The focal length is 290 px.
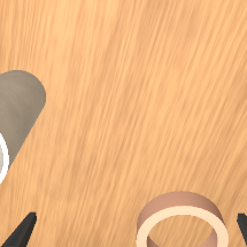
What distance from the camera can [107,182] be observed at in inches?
12.55

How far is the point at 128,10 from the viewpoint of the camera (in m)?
0.245

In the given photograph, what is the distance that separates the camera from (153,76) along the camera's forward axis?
0.876ft

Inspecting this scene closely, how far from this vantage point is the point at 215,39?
250 mm
